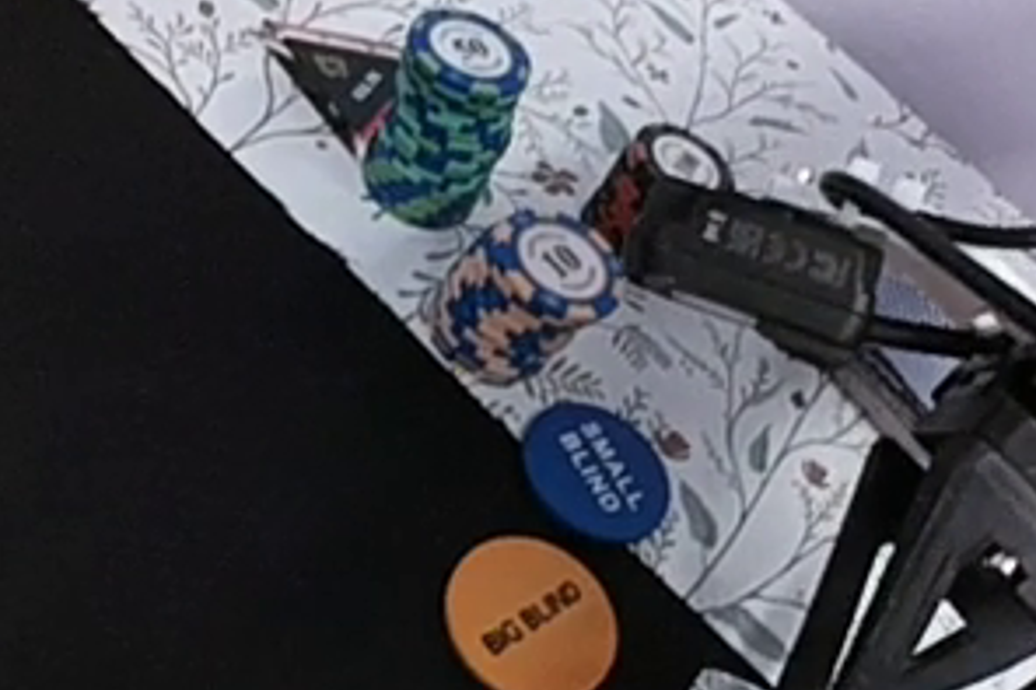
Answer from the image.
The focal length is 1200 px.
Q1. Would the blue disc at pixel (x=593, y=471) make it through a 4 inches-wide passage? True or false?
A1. True.

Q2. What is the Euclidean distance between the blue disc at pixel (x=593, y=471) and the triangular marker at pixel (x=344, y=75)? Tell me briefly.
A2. Close to 6.6 inches.

